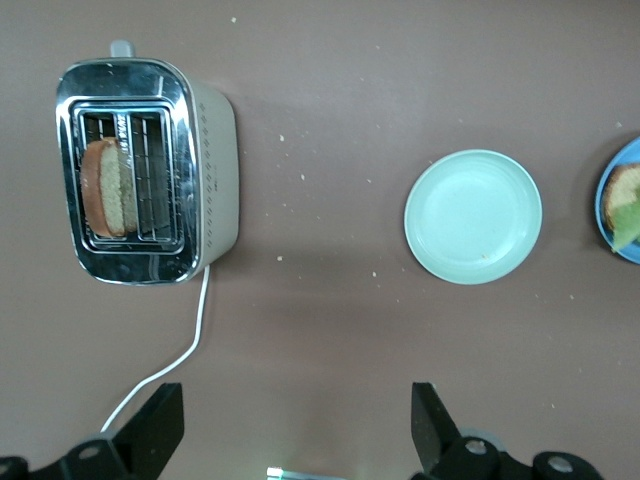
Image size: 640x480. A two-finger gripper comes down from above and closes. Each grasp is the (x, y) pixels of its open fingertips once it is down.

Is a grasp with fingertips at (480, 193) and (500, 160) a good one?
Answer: No

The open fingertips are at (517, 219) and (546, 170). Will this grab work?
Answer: No

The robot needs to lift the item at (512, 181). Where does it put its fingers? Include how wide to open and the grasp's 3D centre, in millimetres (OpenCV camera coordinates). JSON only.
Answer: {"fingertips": [[476, 203], [504, 149]], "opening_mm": 86, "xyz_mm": [247, -100, 572]}

